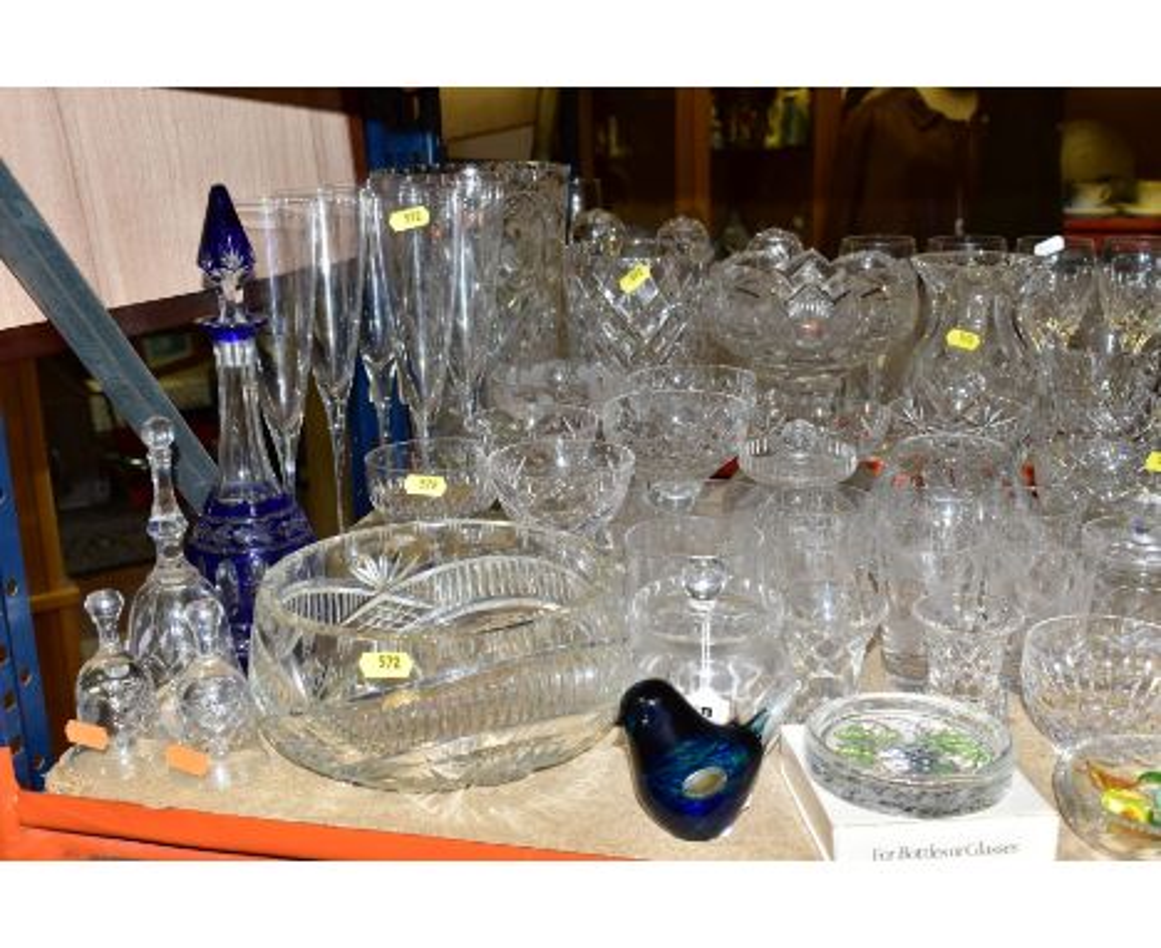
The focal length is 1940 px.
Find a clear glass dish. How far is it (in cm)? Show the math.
Pixel: (440, 651)
Edges: (251, 671), (623, 636)
Apparent size = √((623 - 251)² + (671 - 636)²) = 374 px
Actual size ≈ 23.5 cm
Depth = focal length · actual size / apparent size = 1940 · 23.5 / 374 = 121.9 cm
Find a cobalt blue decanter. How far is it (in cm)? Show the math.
Pixel: (241, 447)
Edges: (217, 184), (246, 666)
Apparent size = √((246 - 217)² + (666 - 184)²) = 483 px
Actual size ≈ 34.2 cm
Depth = focal length · actual size / apparent size = 1940 · 34.2 / 483 = 137.4 cm
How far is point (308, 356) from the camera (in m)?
1.474
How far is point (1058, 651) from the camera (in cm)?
128.3
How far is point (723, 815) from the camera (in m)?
1.171
